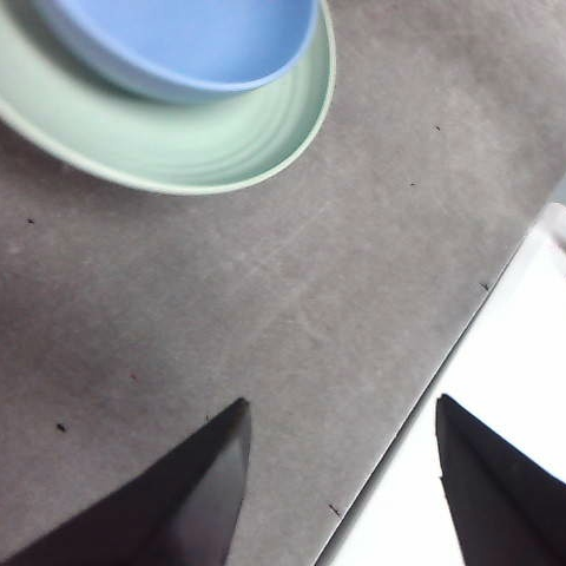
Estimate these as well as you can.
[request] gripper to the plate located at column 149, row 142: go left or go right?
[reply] Left.
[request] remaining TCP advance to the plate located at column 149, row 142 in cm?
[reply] 21.3 centimeters.
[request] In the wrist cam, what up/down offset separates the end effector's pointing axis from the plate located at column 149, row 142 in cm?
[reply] 3.9 centimeters up.
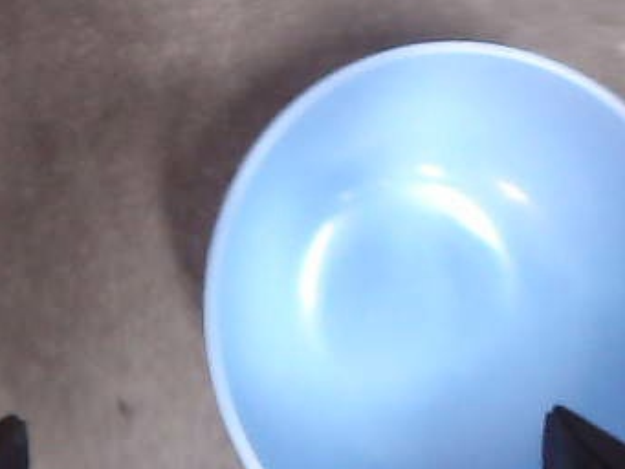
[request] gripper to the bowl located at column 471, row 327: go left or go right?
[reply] Right.
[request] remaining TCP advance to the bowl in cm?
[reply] 12.0 centimeters.
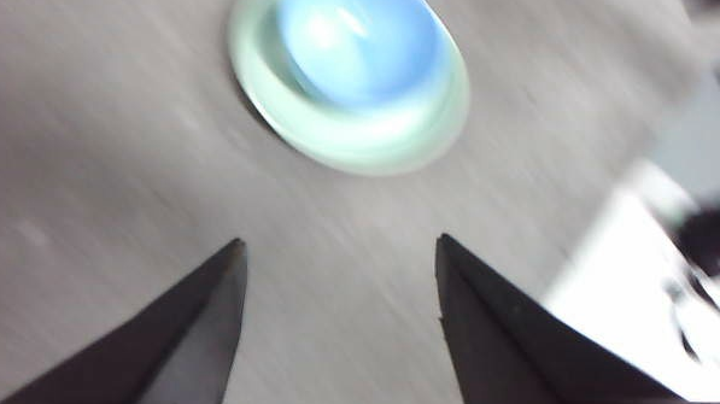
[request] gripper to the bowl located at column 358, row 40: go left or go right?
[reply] Right.
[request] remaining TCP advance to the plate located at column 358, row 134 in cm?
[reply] 31.6 centimeters.
